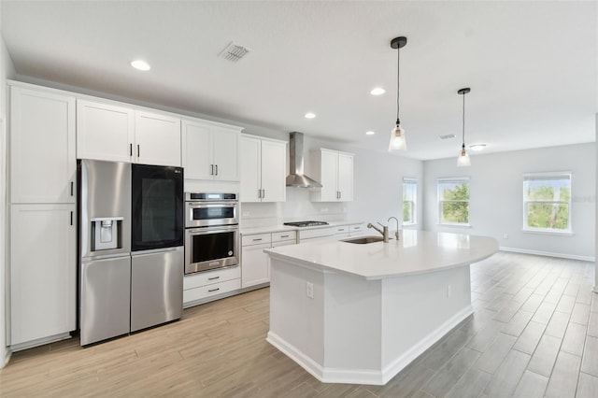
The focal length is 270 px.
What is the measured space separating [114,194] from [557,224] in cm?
873

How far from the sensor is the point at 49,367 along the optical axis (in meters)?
2.22

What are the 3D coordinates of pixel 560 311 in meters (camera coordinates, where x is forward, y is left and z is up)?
(3.30, -3.22, -1.39)

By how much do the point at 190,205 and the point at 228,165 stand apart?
0.78m

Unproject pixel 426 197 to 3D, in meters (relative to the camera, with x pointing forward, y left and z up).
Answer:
(8.72, -4.16, 0.05)

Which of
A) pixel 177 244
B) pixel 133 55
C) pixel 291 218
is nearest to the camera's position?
pixel 133 55

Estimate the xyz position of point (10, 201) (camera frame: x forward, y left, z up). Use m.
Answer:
(2.34, 2.52, -0.02)

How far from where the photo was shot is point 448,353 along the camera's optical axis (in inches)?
94.3

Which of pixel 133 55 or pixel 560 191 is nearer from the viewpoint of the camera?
pixel 133 55

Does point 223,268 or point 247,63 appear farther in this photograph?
point 223,268

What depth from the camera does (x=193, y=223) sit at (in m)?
3.38

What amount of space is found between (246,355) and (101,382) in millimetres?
1097

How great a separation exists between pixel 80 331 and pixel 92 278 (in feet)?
1.58

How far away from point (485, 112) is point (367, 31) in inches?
114

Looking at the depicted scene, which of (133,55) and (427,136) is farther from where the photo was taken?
(427,136)

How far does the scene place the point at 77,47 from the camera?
223 centimetres

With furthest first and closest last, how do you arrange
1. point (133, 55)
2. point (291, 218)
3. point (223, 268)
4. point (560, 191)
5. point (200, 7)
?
point (560, 191) > point (291, 218) > point (223, 268) > point (133, 55) > point (200, 7)

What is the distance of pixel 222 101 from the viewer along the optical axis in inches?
137

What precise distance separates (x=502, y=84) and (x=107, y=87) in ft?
14.4

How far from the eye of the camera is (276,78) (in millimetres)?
2834

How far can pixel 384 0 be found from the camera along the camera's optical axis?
1.70 metres

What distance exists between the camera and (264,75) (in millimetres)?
2744

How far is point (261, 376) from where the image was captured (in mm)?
2111
